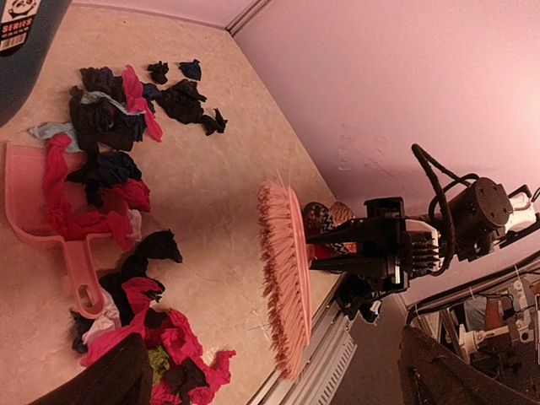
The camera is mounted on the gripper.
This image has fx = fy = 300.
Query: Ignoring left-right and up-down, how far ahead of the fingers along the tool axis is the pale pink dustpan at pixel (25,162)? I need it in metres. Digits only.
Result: 0.180
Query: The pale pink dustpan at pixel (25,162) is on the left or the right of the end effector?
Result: left
